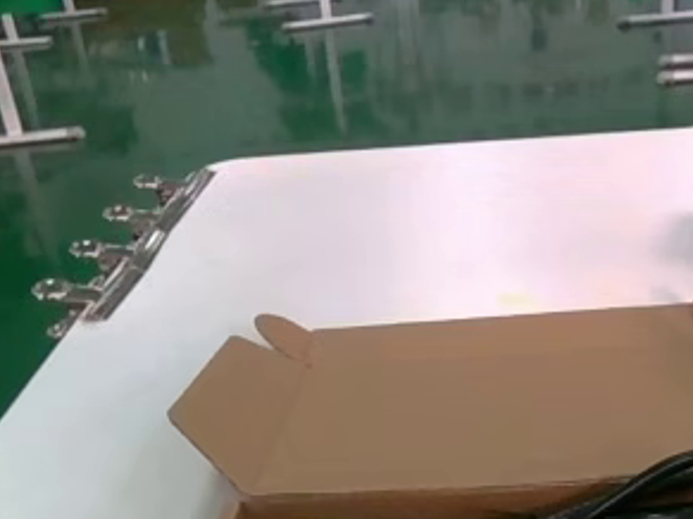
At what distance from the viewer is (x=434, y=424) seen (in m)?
0.431

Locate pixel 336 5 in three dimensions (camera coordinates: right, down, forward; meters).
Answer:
(-0.039, -1.437, 5.463)

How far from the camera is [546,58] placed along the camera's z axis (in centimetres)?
408.7

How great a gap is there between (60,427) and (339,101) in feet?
11.158

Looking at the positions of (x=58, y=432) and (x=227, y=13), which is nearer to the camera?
(x=58, y=432)

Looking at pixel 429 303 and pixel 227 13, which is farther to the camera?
pixel 227 13

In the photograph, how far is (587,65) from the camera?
389.7cm

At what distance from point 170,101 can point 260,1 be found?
6.560 feet

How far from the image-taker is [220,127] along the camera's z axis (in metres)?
3.733

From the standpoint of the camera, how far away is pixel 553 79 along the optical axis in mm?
3775

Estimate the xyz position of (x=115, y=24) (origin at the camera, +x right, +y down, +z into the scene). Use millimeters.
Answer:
(-1346, -1378, 5803)

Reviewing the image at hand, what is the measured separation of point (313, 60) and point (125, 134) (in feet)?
3.628

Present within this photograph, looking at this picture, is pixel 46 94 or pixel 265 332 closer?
pixel 265 332

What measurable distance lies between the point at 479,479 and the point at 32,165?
3.458 meters

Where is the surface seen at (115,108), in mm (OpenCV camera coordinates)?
(-971, -638, 4167)

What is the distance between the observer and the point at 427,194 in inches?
29.82

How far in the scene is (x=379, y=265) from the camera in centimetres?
65.0

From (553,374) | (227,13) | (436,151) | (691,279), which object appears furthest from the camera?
(227,13)

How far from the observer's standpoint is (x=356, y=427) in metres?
0.439

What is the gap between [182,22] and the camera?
5664 millimetres

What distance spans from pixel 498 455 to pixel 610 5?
16.095 ft

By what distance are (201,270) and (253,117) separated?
3.155 m

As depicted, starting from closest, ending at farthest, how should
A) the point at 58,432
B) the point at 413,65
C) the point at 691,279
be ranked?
the point at 58,432 < the point at 691,279 < the point at 413,65
